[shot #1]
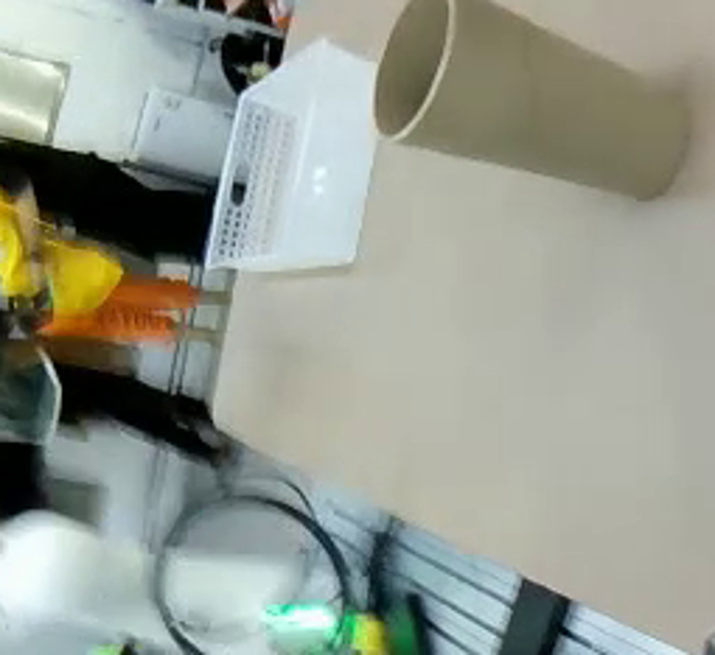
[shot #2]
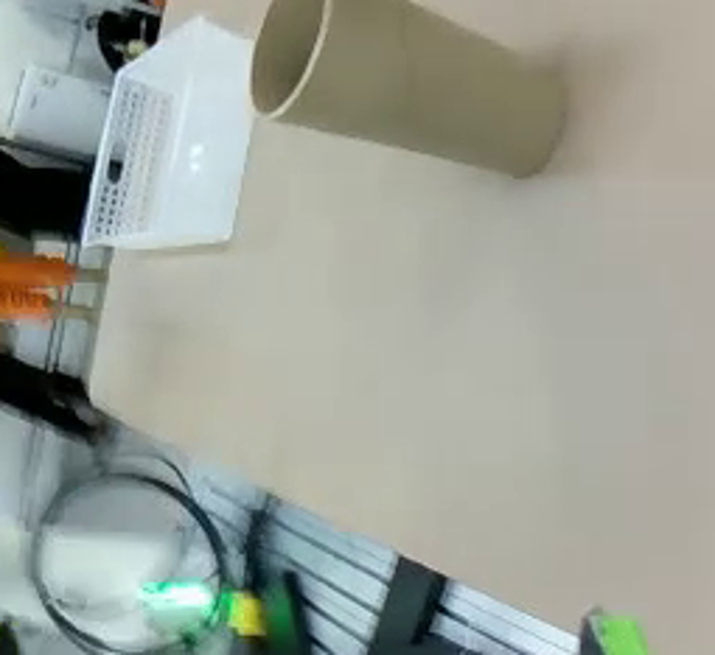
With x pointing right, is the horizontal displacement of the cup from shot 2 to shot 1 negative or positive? Positive.
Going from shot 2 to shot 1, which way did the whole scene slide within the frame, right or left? Right.
